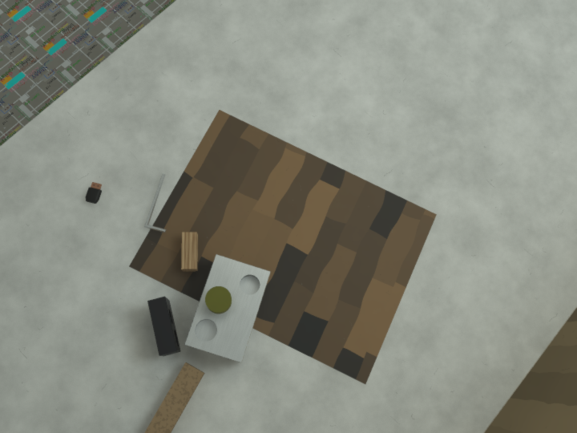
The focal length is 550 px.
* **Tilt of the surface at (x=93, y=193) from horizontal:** 1°
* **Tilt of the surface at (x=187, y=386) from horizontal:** 0°
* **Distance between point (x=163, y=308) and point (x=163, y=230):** 125 mm
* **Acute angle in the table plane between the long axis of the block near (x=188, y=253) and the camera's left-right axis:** 88°
